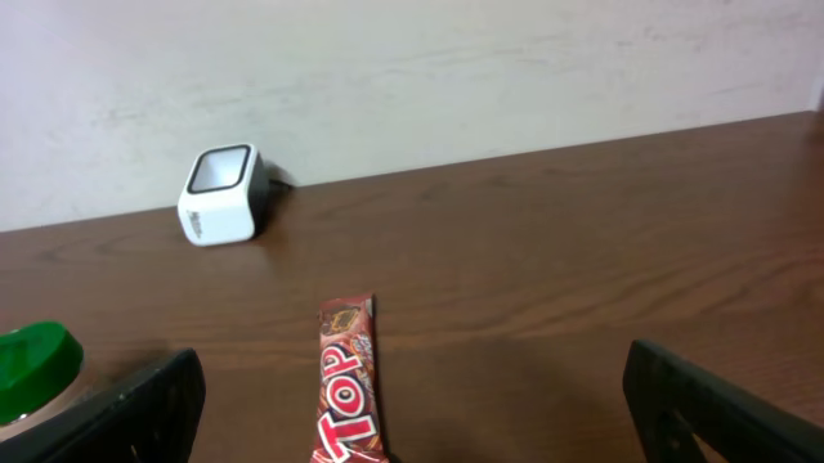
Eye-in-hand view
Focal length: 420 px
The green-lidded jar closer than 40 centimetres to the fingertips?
yes

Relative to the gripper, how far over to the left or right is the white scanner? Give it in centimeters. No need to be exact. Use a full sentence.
The left-right offset of the white scanner with respect to the end effector is 22 centimetres to the left.

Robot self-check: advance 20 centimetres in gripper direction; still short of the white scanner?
yes

